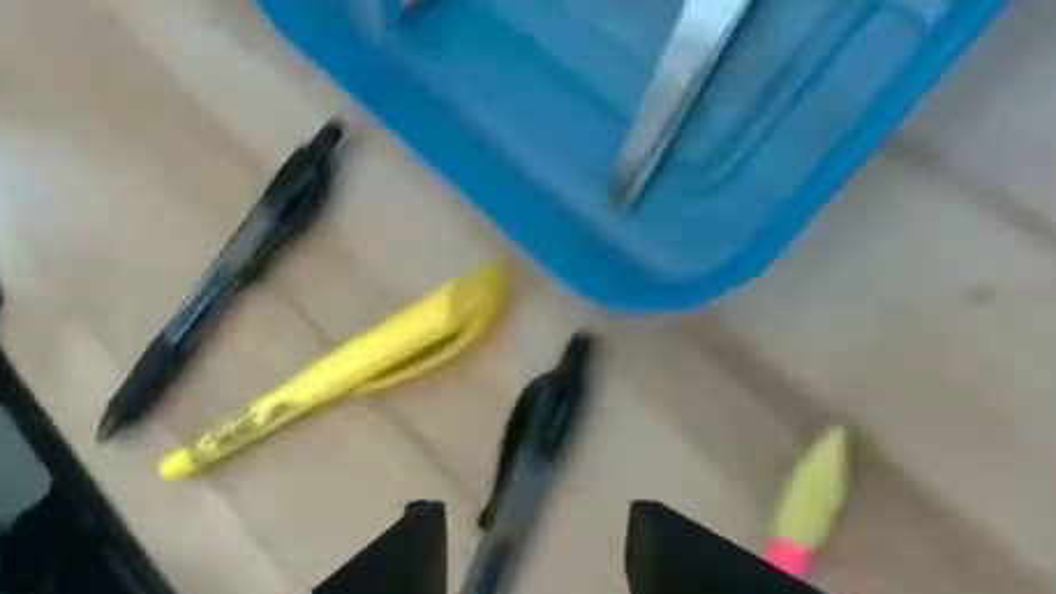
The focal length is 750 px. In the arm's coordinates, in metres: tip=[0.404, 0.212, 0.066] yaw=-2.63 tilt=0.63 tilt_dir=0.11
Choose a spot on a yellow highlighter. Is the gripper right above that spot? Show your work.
Yellow highlighter: at (421, 338)
Spot straight below the gripper: (689, 449)
Error right in the image ≈ -0.069 m
Error up in the image ≈ 0.023 m
Image right, in the arm's axes = (cos(yaw), sin(yaw)) = (cos(-2.63), sin(-2.63)) = (-0.872, -0.490)
Image up, in the arm's axes = (-sin(yaw), cos(yaw)) = (0.490, -0.872)
Move = error right × image right + error up × image up = -0.069 × (-0.872, -0.490) + 0.023 × (0.490, -0.872) = (0.071, 0.014) m
Target = tip + move = (0.404, 0.212) + (0.071, 0.014) = (0.475, 0.226) m
Distance to move = √(0.071² + 0.014²) = 0.072 m
Lined up (within 0.02 m)? 0.072 ≥ 0.02, so no
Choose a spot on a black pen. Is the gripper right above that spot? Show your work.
Black pen: at (287, 209)
Spot straight below the gripper: (689, 449)
Error right in the image ≈ -0.119 m
Error up in the image ≈ 0.059 m
Image right, in the arm's axes = (cos(yaw), sin(yaw)) = (cos(-2.63), sin(-2.63)) = (-0.872, -0.490)
Image up, in the arm's axes = (-sin(yaw), cos(yaw)) = (0.490, -0.872)
Move = error right × image right + error up × image up = -0.119 × (-0.872, -0.490) + 0.059 × (0.490, -0.872) = (0.133, 0.007) m
Target = tip + move = (0.404, 0.212) + (0.133, 0.007) = (0.537, 0.219) m
Distance to move = √(0.133² + 0.007²) = 0.133 m
Lined up (within 0.02 m)? 0.133 ≥ 0.02, so no
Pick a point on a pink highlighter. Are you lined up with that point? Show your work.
Pink highlighter: at (816, 488)
Spot straight below the gripper: (689, 449)
Error right in the image ≈ 0.027 m
Error up in the image ≈ -0.005 m
Image right, in the arm's axes = (cos(yaw), sin(yaw)) = (cos(-2.63), sin(-2.63)) = (-0.872, -0.490)
Image up, in the arm's axes = (-sin(yaw), cos(yaw)) = (0.490, -0.872)
Move = error right × image right + error up × image up = 0.027 × (-0.872, -0.490) + (-0.005) × (0.490, -0.872) = (-0.026, -0.009) m
Target = tip + move = (0.404, 0.212) + (-0.026, -0.009) = (0.378, 0.203) m
Distance to move = √((-0.026)² + (-0.009)²) = 0.028 m
Lined up (within 0.02 m)? 0.028 ≥ 0.02, so no
